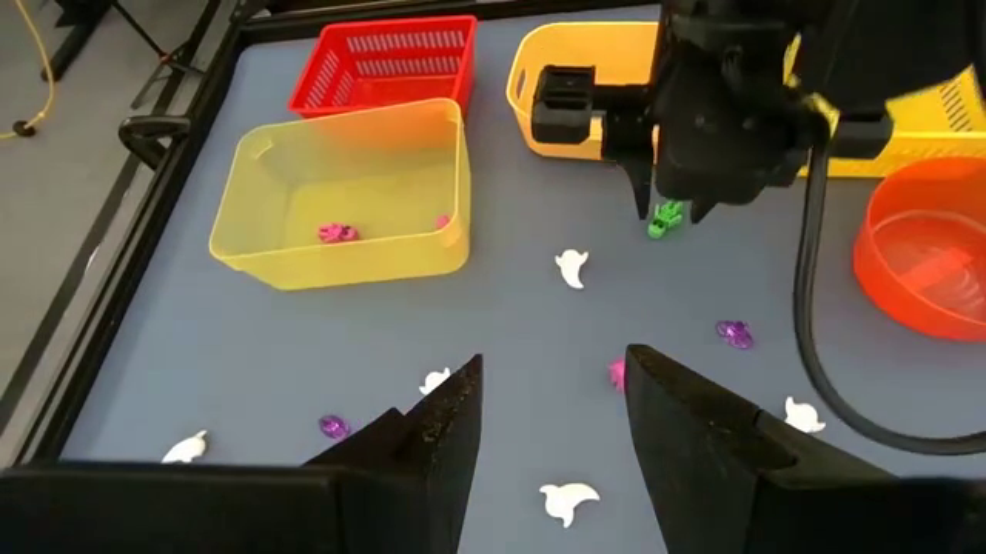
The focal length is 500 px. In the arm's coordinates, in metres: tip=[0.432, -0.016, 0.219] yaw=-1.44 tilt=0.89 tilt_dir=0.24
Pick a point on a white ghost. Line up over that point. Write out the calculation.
White ghost: pixel (573, 268)
Where the gripper would land: (568, 499)
Gap right in the image ≈ 0.015 m
Gap up in the image ≈ 0.154 m
Image right, in the arm's axes = (cos(yaw), sin(yaw)) = (cos(-1.44), sin(-1.44)) = (0.130, -0.991)
Image up, in the arm's axes = (-sin(yaw), cos(yaw)) = (0.991, 0.130)
Move = gap right × image right + gap up × image up = 0.015 × (0.130, -0.991) + 0.154 × (0.991, 0.130) = (0.155, 0.005) m
Goal = tip + move = (0.432, -0.016) + (0.155, 0.005) = (0.587, -0.011) m
Length of the move = √(0.155² + 0.005²) = 0.155 m
Already lined up (within 0.02 m)? 0.155 ≥ 0.02, so no
